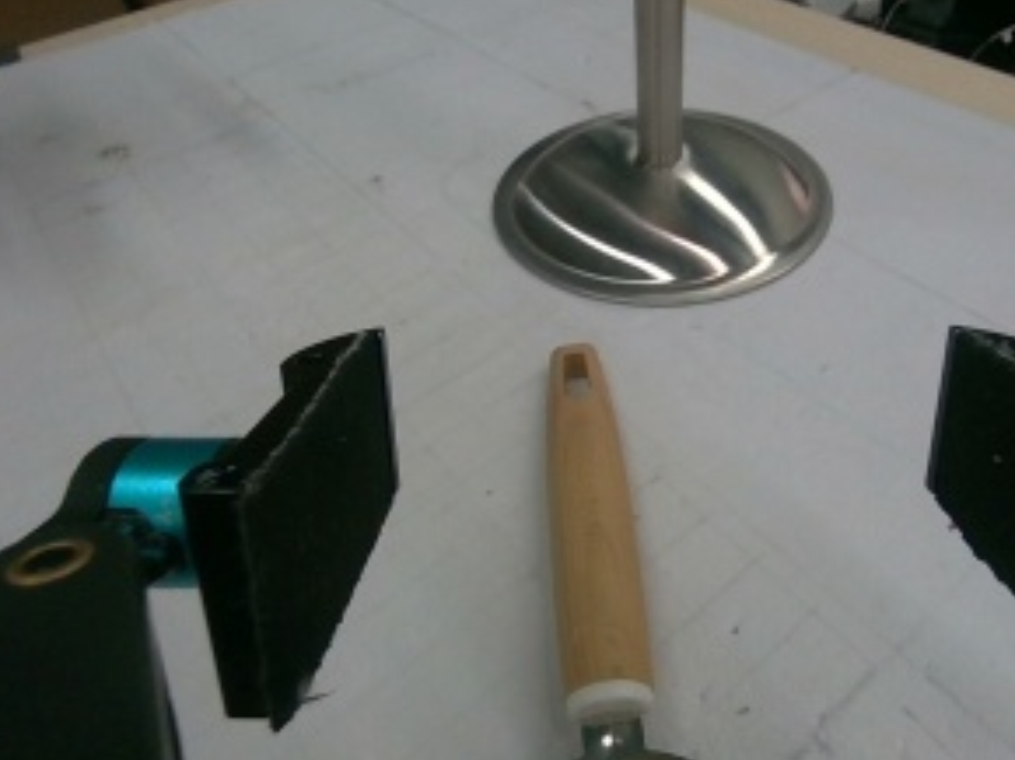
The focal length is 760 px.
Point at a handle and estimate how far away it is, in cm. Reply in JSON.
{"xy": [596, 565], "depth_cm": 19.0}
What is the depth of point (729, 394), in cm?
25.3
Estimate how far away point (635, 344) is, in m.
0.273
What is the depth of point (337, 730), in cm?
18.5
